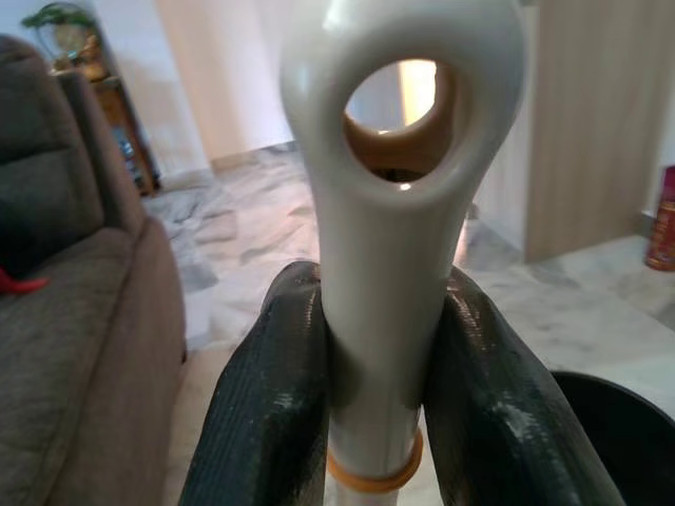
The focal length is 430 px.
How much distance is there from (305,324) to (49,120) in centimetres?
96.9

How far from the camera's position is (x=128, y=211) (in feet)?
3.281

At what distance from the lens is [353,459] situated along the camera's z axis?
0.300ft

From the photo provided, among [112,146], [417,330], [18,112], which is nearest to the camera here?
[417,330]

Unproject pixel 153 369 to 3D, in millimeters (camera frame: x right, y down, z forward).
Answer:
(-386, 242, 875)

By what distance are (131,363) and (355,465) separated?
0.837 metres

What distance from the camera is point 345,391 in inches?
3.10

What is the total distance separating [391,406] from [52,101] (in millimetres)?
996

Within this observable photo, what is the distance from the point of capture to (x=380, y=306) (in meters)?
0.064

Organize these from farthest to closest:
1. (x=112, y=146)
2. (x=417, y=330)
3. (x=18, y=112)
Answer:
(x=112, y=146) > (x=18, y=112) > (x=417, y=330)

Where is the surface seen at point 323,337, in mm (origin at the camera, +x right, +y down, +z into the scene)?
(-3, 14, 70)

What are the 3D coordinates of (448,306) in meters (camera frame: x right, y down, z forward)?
(0.018, 0.010, 0.074)

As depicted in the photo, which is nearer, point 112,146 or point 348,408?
point 348,408

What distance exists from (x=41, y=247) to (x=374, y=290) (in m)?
0.963

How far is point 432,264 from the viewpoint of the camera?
0.203 feet

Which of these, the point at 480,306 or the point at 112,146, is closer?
the point at 480,306

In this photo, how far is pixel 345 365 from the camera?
75 millimetres

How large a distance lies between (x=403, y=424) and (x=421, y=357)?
2.0 cm

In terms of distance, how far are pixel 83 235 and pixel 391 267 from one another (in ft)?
3.192

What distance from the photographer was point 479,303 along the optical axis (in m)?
0.075

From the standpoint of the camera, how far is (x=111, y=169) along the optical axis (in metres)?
0.969

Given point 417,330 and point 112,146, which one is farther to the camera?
point 112,146

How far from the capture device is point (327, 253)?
65 mm
